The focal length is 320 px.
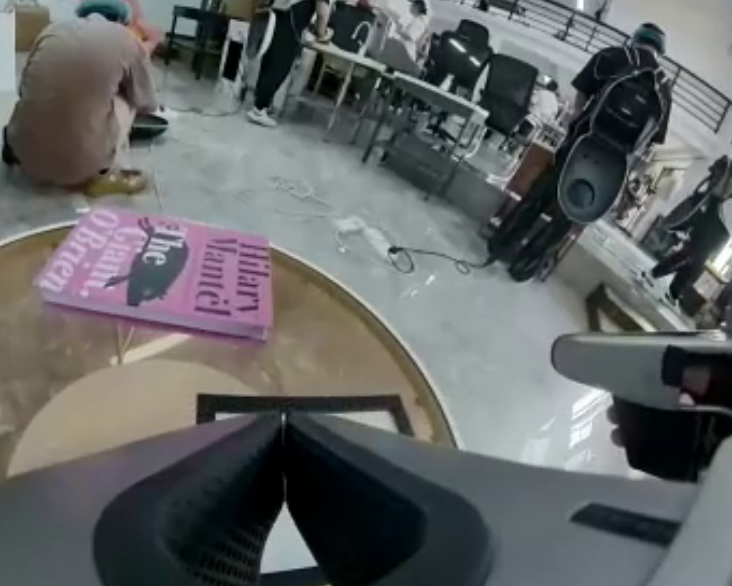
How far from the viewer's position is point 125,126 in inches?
34.43

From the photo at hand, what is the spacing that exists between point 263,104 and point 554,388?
8.393 ft

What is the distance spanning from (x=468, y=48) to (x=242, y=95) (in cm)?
200.4

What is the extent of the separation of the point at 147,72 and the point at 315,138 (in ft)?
5.54

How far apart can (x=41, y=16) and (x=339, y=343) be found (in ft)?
16.69

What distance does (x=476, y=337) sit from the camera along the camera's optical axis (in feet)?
4.33

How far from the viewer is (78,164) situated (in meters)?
0.74

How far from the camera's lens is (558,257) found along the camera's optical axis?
2132 millimetres

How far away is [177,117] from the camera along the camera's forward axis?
5.627 ft

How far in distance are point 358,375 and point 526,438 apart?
3.030 ft

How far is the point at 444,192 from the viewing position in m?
2.51

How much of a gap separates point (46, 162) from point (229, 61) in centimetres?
257.6

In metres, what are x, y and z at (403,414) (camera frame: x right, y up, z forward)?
(0.040, -0.120, 0.325)

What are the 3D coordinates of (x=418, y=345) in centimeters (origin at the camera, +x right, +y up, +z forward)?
(17.8, -17.6, 112.4)

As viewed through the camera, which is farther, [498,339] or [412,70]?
[412,70]

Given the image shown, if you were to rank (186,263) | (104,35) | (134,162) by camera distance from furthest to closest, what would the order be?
(134,162)
(104,35)
(186,263)

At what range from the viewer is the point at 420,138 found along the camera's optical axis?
2453 mm

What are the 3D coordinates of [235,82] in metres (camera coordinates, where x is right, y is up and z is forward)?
(-1.136, 1.995, 2.528)

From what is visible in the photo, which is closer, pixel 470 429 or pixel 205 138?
pixel 470 429

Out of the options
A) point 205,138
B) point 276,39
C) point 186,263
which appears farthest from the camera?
point 276,39

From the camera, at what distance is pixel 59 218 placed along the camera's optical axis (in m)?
0.74

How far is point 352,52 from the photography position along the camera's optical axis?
2.42 metres
